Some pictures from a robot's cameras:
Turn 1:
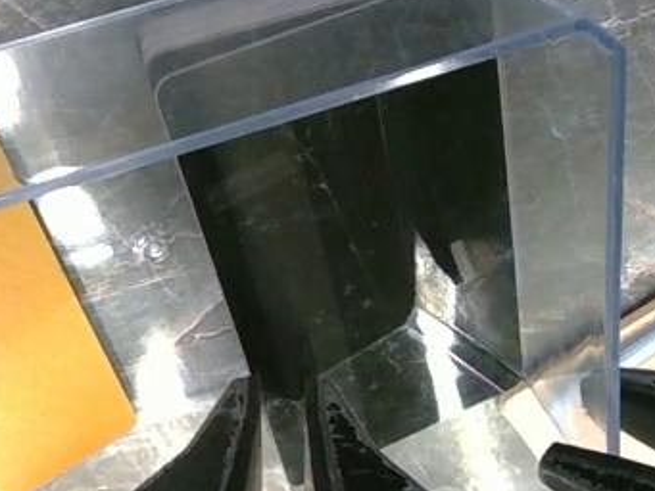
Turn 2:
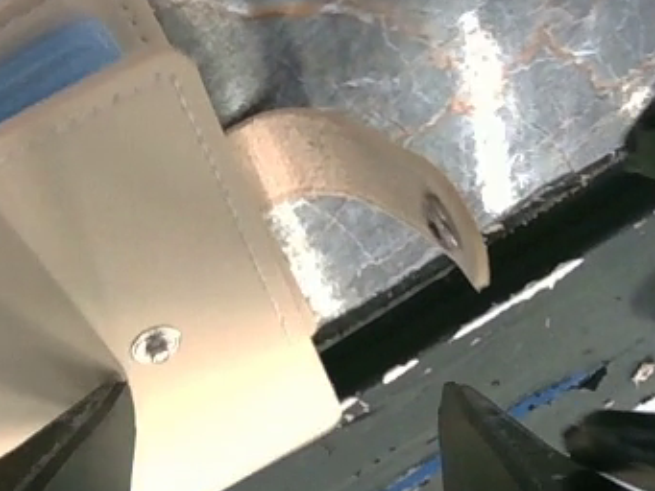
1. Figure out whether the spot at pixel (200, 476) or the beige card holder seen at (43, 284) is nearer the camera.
The beige card holder seen at (43, 284) is closest.
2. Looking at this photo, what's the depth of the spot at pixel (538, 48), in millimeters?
Somewhere near 178 millimetres.
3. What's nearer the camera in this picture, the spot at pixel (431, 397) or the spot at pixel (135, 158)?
The spot at pixel (135, 158) is closer.
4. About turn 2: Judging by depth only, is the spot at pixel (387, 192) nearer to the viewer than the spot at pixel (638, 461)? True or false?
false
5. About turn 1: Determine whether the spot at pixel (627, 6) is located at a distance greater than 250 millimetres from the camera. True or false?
false
